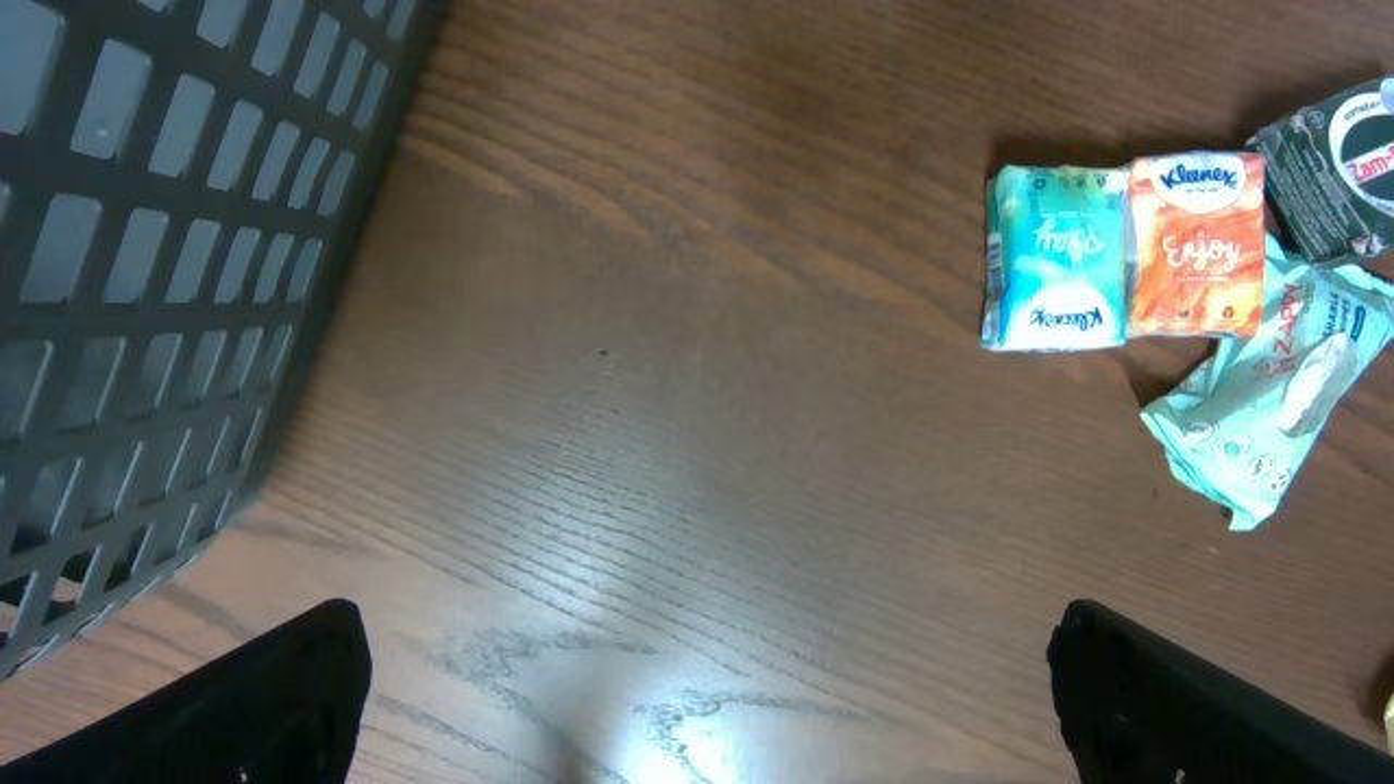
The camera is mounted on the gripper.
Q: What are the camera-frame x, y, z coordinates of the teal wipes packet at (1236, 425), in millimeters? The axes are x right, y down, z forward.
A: (215, 13, 283)
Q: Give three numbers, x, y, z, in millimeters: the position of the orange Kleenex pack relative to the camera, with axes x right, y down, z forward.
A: (196, -82, 281)
